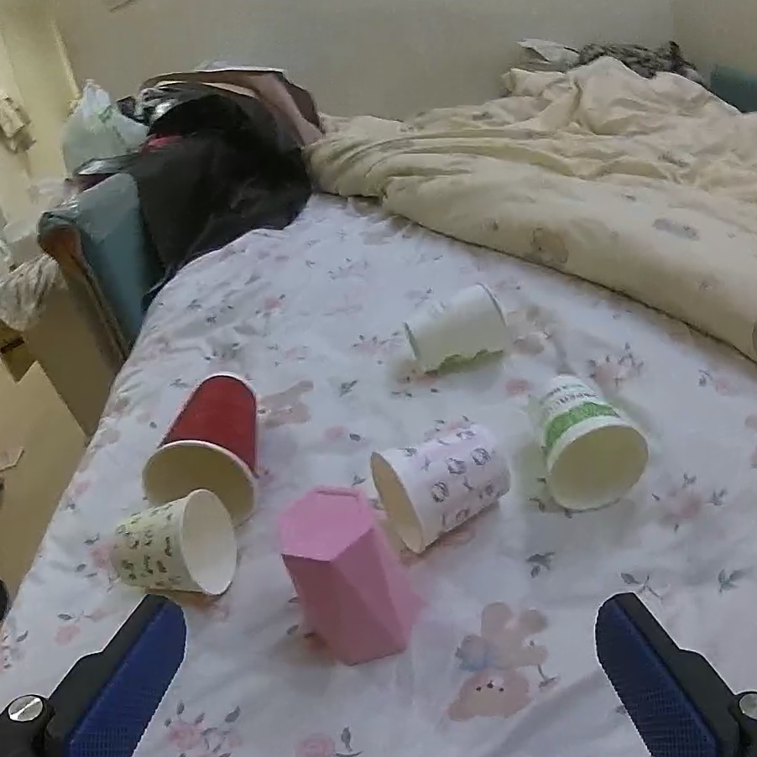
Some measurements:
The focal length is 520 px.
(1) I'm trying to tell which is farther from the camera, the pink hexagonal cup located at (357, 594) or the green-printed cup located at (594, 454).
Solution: The green-printed cup
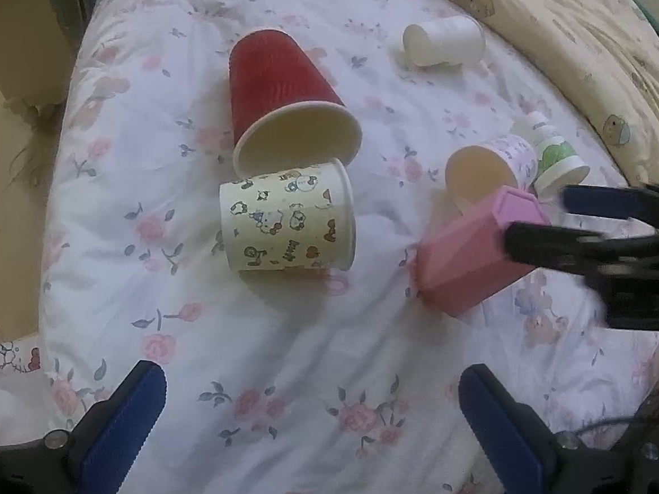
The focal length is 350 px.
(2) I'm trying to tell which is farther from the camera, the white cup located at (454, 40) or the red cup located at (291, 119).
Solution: The white cup
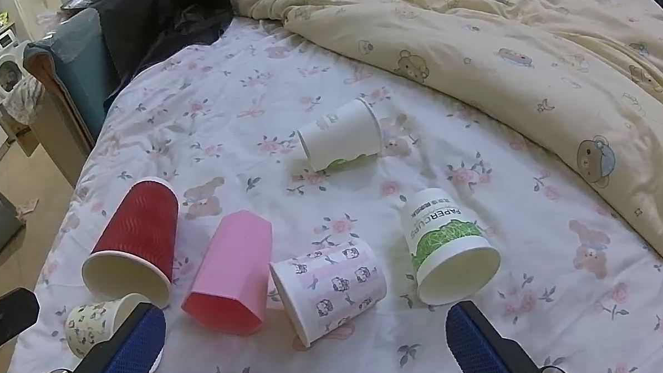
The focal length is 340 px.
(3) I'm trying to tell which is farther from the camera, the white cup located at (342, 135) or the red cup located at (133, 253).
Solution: The white cup
